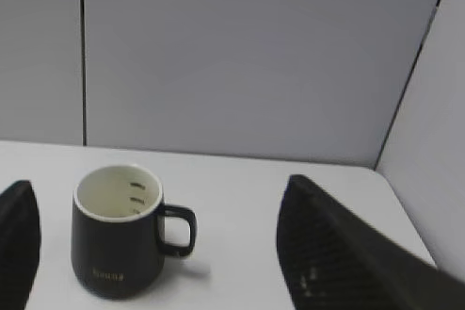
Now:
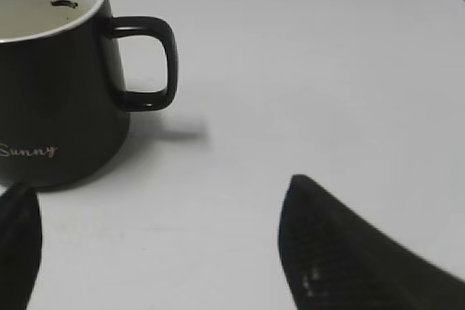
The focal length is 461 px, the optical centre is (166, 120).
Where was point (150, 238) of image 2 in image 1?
out of view
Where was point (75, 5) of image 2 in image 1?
[143, 188]
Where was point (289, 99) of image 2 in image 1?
[264, 257]
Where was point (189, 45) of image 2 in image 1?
[207, 207]
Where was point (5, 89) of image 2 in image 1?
[106, 243]
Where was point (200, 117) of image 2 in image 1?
[207, 261]
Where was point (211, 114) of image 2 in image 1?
[214, 260]
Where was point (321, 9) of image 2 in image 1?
hidden
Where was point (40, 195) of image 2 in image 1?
[109, 301]
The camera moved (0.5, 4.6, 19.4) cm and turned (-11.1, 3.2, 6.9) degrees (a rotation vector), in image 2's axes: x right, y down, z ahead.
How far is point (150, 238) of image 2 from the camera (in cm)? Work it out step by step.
In image 1: out of view, so can't triangulate
Depth by eye ≈ 21.4 cm
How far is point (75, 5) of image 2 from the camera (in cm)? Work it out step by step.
In image 1: (143, 188)
Lens distortion: small
Corrected for the turn = (143, 188) rotated by (11.1, -3.2, -6.9) degrees = (120, 102)
Shift in y = 102 - 5 = 97 px
Pixels from centre = 102 - 120 = -18 px
Depth = (focal length × move down - pixels from centre × move ahead) / shift = (461 × 4.6 - (-18) × 19.4) / 97 = (2120.6 - (-349.2)) / 97 = 2469.8 / 97 = 25.5 cm
